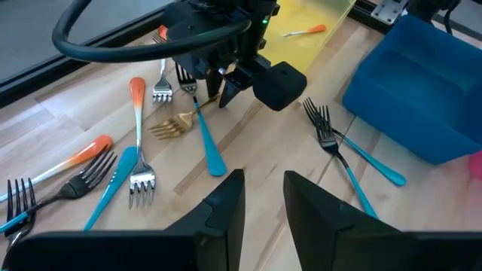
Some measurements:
sensor-to-orange-and-white handle near (138, 83) distance: 34.4 cm
the teal handle near (128, 161) left-right relation to gripper: left
the gold utensil near (168, 130) sideways correction: left 10.7 cm
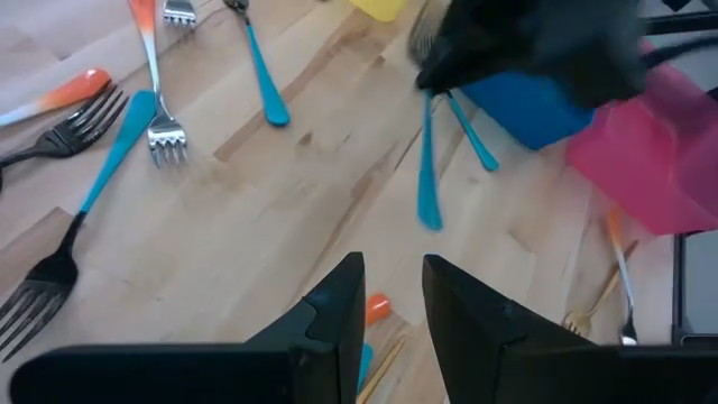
sensor-to-teal handle near (275, 108) distance: 32.9 cm
the orange-and-white handle near (83, 85) left-right relation to gripper: left
the teal handle near (275, 108) sideways correction: left 9.0 cm
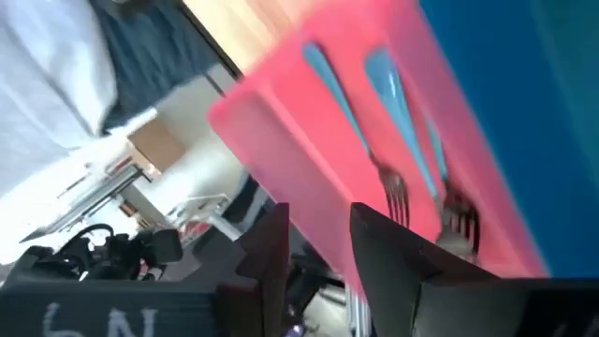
sensor-to-teal-handled fork near (394, 183) distance: 26.4 cm
the pink tray near (279, 123) left-right relation to gripper: left
the teal-handled fork near (394, 183) sideways correction: right 7.2 cm
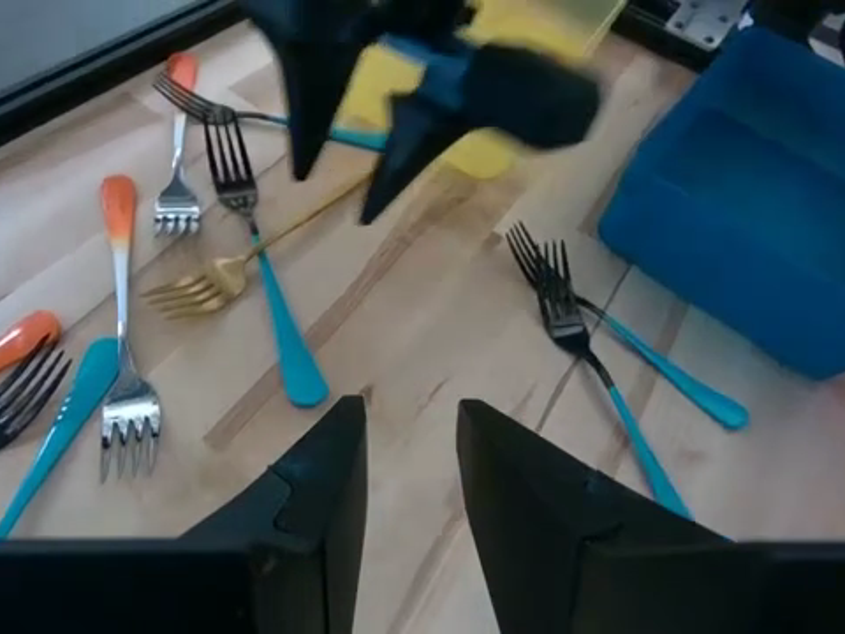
sensor-to-gold utensil near (194, 296) distance: 31.3 cm
the orange-tipped utensil near (37, 326) left-right relation to gripper: left
the orange-and-white handle near (117, 191) sideways correction: left 15.9 cm
